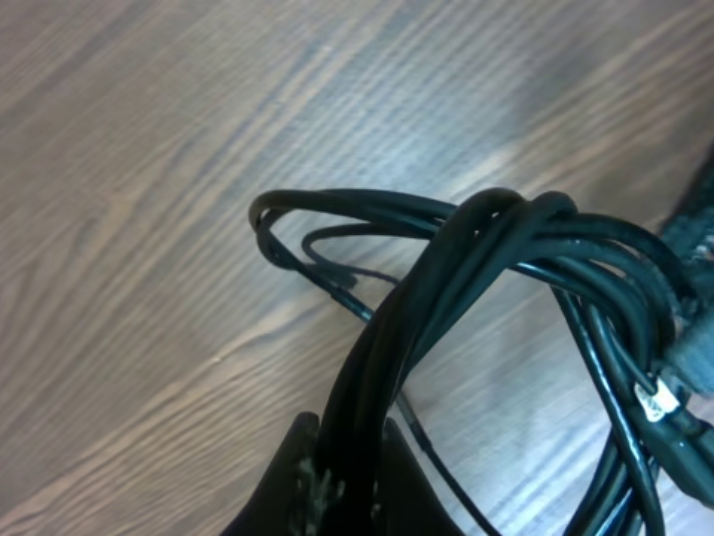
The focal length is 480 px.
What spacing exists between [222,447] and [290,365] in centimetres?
6.9

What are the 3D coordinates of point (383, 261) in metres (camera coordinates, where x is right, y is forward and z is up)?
(0.016, 0.297, 0.004)

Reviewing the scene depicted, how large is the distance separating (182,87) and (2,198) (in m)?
0.141

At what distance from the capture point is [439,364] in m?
0.295

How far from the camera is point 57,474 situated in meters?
0.314

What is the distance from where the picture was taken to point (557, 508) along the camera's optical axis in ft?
0.962

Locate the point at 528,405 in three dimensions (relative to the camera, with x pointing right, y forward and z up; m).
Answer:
(0.104, 0.293, -0.084)

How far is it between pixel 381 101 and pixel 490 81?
0.218ft

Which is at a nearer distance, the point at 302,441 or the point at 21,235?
the point at 302,441

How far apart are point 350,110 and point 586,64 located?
0.144 metres

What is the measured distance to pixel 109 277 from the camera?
30.9cm

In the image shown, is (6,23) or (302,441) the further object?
(6,23)

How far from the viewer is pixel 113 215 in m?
0.309

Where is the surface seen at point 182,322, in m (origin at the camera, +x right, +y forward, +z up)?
(-0.111, 0.306, -0.034)

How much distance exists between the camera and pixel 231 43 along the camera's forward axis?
30.2 cm

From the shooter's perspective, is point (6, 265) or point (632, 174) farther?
point (6, 265)

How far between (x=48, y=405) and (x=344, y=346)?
7.86 inches

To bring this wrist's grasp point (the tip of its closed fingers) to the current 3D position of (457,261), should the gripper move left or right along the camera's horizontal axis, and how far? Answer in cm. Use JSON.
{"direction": "right", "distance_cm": 1.9}

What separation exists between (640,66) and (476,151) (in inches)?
4.25

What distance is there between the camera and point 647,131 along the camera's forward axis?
285mm

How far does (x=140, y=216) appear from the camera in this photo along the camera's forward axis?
1.008ft

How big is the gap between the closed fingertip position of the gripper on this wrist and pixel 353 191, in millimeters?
215

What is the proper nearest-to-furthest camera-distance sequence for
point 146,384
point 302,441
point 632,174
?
point 302,441
point 632,174
point 146,384

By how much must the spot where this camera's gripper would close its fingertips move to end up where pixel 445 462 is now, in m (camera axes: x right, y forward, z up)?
(0.056, 0.202, -0.086)

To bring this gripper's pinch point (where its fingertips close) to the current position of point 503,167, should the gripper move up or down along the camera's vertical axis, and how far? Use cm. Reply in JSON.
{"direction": "up", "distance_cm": 9.4}

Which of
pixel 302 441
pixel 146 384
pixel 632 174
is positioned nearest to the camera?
pixel 302 441

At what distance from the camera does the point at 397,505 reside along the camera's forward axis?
6.1cm
